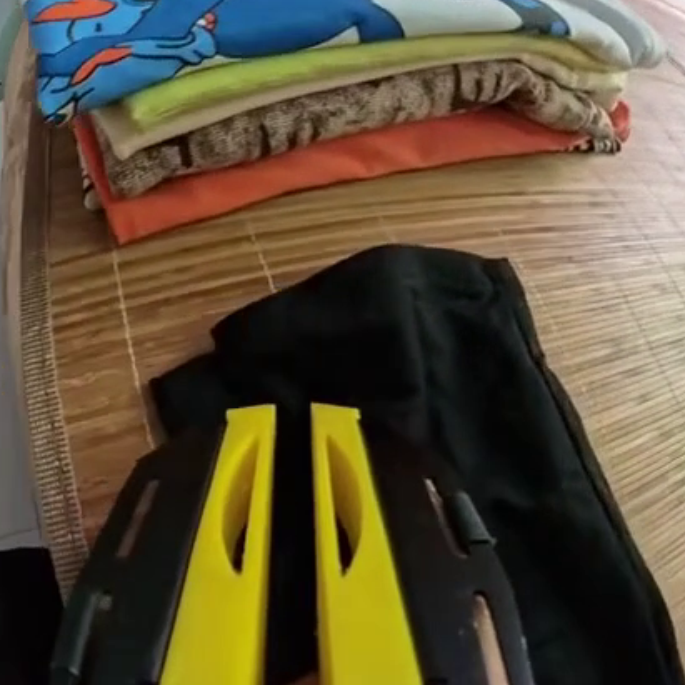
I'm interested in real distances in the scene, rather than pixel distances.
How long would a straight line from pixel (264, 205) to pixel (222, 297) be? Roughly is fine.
62mm.
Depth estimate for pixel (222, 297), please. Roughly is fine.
212mm.
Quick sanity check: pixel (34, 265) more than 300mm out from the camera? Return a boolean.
False
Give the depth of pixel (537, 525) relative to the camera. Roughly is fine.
179mm.
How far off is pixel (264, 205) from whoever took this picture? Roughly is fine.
243mm.
